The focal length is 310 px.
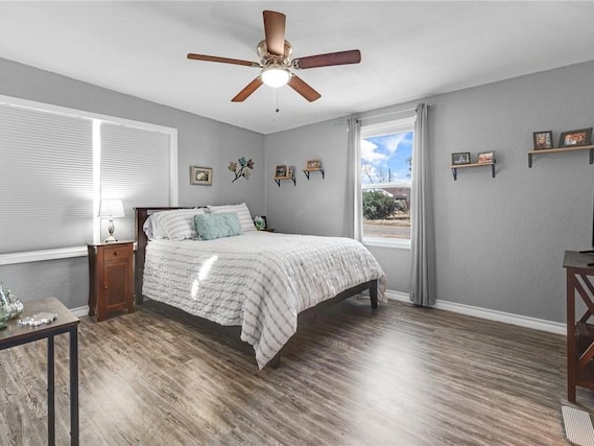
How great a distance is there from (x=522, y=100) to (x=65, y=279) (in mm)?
5064

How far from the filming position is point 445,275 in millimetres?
3607

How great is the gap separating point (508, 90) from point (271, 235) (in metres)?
3.02

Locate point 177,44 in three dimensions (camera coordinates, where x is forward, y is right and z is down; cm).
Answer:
(252, -98, -147)

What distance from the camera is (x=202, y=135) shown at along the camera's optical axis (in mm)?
4480

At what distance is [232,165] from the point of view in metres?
4.91

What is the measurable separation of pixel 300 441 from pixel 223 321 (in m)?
1.16

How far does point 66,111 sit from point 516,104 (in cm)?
463

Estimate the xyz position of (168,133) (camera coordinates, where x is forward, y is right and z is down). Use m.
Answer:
(4.07, -1.71, -1.20)

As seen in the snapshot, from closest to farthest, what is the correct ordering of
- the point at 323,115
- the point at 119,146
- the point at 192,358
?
the point at 192,358 < the point at 119,146 < the point at 323,115

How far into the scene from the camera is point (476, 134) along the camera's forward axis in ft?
11.0

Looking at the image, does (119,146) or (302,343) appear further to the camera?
(119,146)

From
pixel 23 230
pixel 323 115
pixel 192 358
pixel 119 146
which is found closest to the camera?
pixel 192 358

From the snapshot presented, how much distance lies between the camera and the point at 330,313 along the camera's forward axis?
11.4 feet

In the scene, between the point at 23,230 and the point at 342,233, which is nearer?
the point at 23,230

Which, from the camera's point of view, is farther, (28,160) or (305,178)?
(305,178)

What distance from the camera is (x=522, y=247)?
123 inches

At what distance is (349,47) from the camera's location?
257 centimetres

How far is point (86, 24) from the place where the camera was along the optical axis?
7.41 feet

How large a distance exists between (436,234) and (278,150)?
9.51 feet

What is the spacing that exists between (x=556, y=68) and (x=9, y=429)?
4.91 m

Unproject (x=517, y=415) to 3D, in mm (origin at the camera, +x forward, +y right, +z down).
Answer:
(1787, 1276, 1113)

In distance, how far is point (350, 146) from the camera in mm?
4233
